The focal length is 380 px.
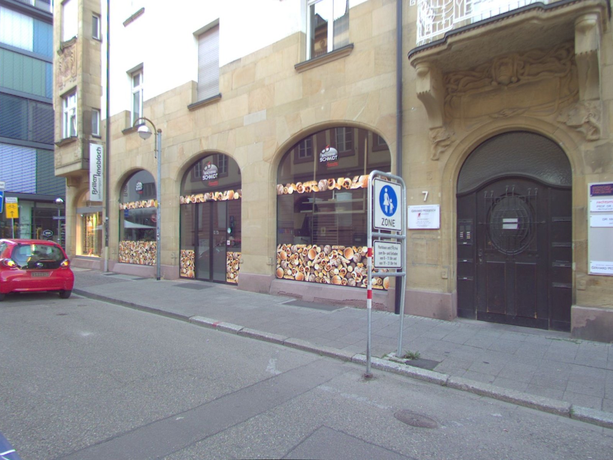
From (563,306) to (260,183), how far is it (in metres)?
6.29

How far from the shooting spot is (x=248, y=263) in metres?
9.42

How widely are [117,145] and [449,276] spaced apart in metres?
12.5

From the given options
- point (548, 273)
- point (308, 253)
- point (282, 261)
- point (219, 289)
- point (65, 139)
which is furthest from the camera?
point (65, 139)

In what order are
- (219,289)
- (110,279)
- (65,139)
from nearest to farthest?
(219,289) → (110,279) → (65,139)

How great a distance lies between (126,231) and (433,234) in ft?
39.6

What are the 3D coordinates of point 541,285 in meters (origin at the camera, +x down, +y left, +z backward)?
(0.81, -3.50, -5.99)

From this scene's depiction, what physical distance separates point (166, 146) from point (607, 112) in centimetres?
1056

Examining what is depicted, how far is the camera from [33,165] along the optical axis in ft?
84.4

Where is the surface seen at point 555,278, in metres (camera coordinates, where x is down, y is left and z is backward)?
(0.69, -3.63, -5.88)

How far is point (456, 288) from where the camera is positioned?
6549mm

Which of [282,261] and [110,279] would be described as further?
[110,279]

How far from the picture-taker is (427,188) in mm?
6740

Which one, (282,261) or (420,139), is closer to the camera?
(420,139)

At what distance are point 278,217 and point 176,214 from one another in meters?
4.14

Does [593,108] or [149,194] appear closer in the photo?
[593,108]

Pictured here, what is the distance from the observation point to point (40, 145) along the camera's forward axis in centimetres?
2591

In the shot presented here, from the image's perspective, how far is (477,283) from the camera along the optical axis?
658 centimetres

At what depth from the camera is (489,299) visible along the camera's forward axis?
252 inches

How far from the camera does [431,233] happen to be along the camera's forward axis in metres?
6.71

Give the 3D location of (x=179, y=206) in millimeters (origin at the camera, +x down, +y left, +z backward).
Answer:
(-718, 3962, -11639)

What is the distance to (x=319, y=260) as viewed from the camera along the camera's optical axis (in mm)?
8400

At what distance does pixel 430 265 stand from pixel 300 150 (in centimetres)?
529
